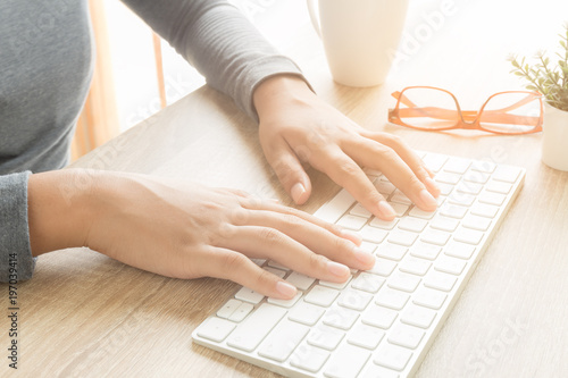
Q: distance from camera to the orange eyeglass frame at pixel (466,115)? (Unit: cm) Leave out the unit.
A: 86.4
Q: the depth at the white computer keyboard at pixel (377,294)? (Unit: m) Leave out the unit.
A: 0.638
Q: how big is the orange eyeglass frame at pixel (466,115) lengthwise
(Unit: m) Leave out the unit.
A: 0.134
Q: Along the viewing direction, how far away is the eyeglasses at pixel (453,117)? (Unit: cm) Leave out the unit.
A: 86.2
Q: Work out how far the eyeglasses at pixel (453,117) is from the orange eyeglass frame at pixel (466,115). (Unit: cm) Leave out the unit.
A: 1.2
